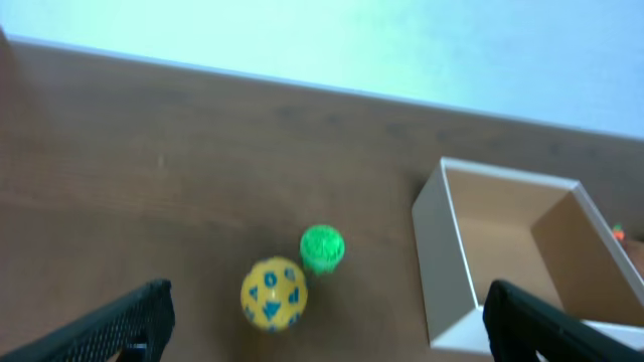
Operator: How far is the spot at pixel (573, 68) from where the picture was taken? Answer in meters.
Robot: 0.615 meters.
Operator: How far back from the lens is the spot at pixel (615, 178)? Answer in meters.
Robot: 0.603 meters.
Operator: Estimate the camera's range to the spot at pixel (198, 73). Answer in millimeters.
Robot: 609 millimeters.
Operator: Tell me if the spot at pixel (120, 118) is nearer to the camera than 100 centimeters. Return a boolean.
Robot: True
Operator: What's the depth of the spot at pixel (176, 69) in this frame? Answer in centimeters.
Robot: 60.4 centimeters.
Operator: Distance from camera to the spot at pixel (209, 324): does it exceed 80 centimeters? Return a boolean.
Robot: False
